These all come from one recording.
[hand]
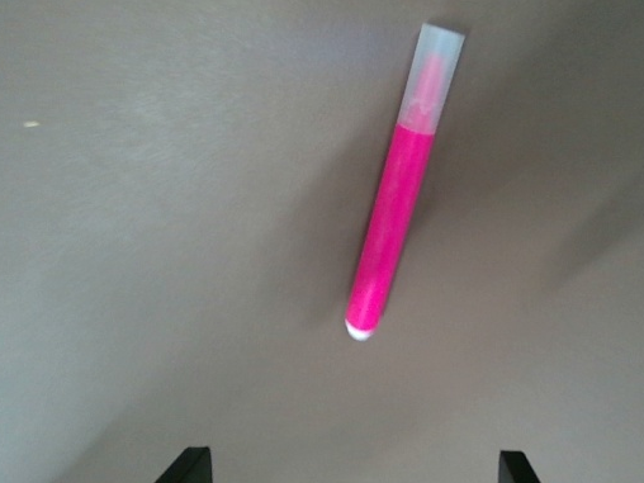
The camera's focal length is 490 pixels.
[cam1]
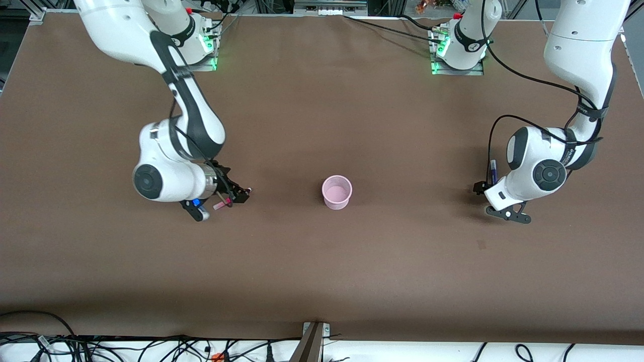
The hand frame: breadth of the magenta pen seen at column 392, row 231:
1.7cm
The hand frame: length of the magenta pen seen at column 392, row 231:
13.5cm
